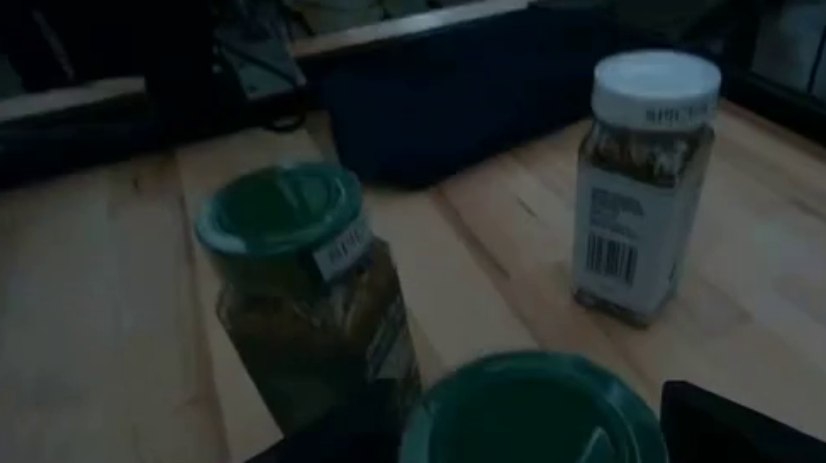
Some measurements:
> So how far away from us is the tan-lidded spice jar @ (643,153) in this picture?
Approx. 7.8 in.
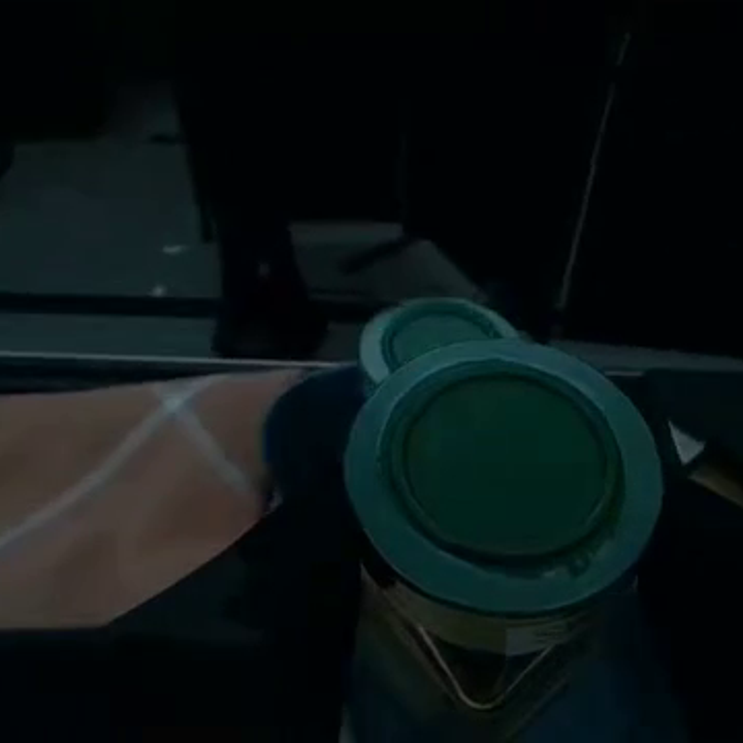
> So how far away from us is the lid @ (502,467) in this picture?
Approx. 3.6 in.
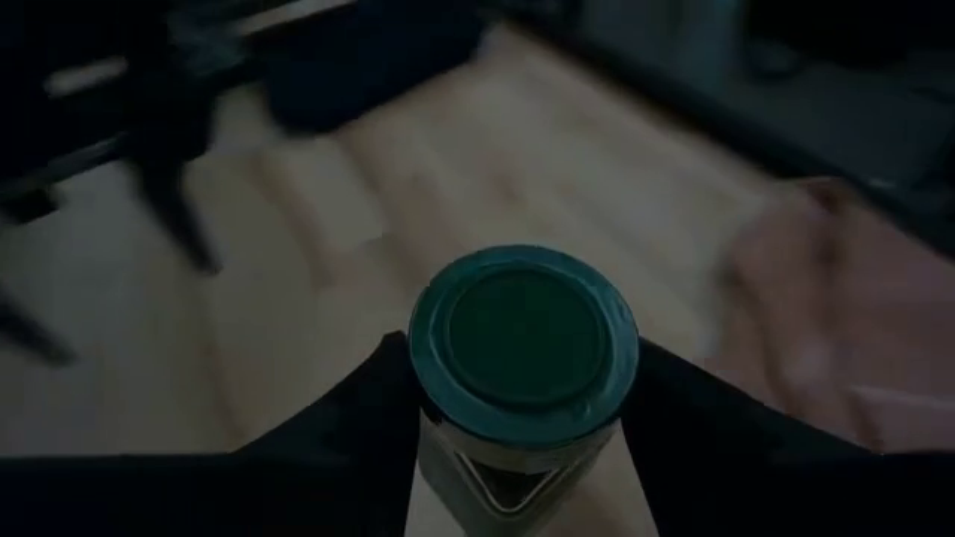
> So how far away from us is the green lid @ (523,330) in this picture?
Approx. 3.7 in.
